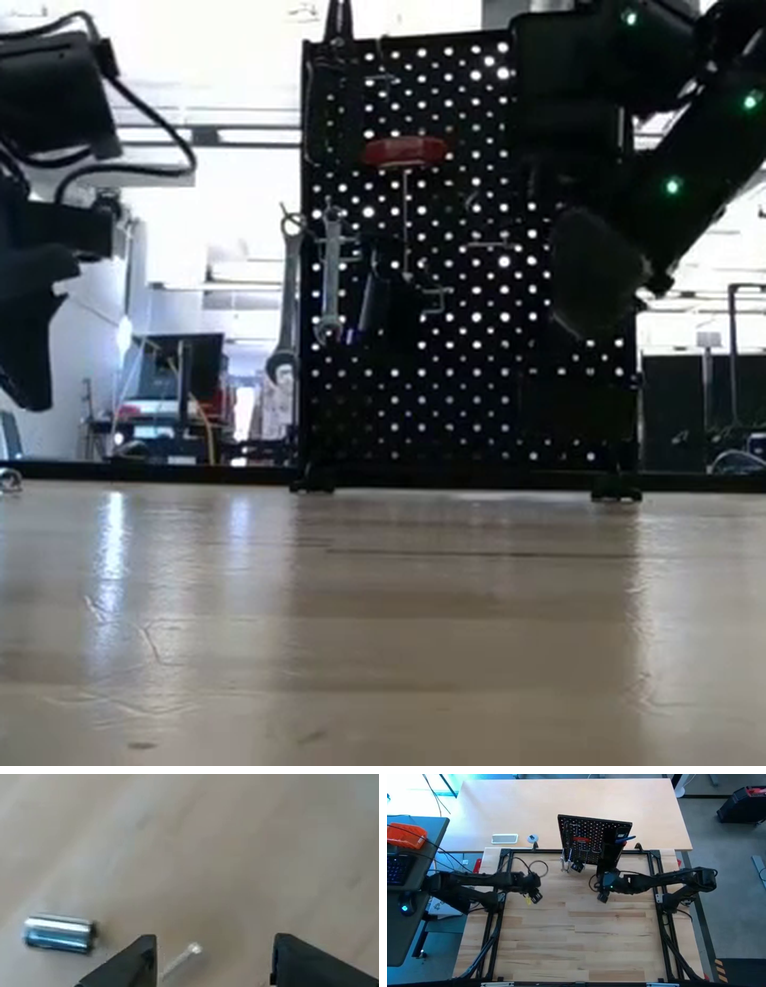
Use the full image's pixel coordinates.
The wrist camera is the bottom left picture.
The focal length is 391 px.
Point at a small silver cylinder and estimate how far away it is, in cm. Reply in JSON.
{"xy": [59, 934], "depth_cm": 17.0}
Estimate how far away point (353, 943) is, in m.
0.161
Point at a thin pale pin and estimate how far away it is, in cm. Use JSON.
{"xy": [182, 960], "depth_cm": 16.8}
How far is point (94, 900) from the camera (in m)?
0.174
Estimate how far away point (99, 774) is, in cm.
17.8
